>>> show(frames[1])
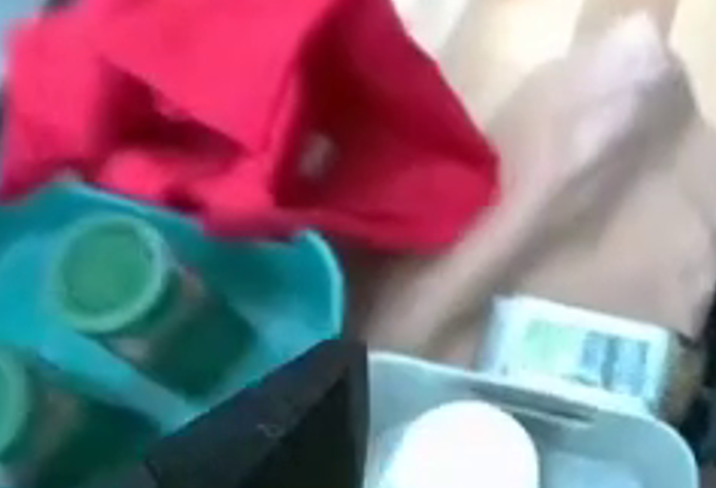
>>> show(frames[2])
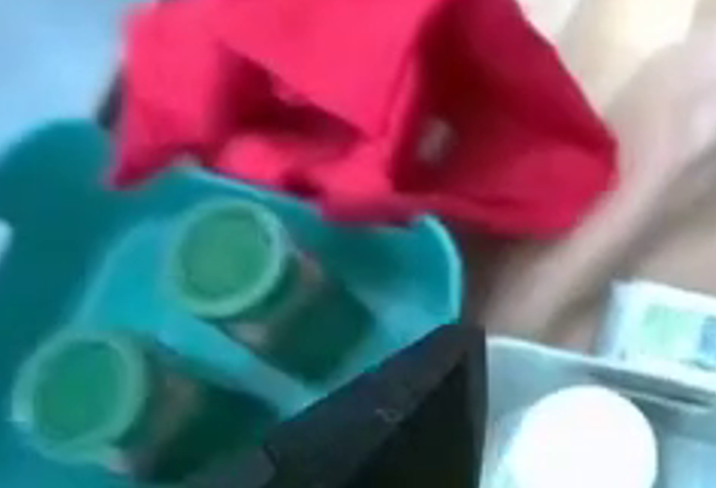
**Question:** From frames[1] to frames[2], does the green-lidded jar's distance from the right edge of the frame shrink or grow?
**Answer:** shrink

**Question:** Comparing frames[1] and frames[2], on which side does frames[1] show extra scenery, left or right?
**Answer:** right

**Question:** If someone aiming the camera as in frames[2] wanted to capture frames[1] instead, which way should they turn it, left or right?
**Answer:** right

